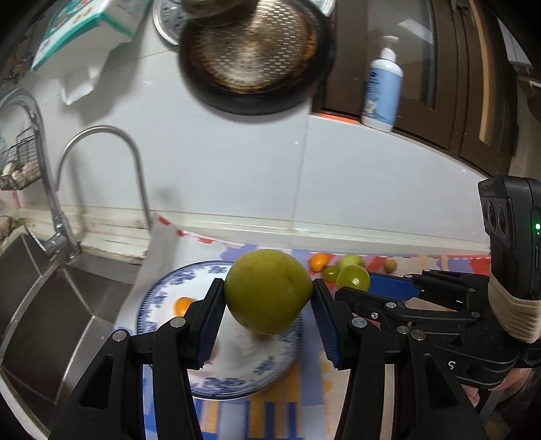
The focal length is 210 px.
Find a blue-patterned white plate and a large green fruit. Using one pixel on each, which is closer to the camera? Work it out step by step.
Blue-patterned white plate: pixel (247, 361), depth ≈ 20.6 cm
Large green fruit: pixel (267, 287), depth ≈ 9.8 cm
Comparison: 9.8 < 20.6
Closer: large green fruit
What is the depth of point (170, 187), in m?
0.34
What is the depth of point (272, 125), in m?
0.28
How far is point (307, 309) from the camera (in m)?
0.29
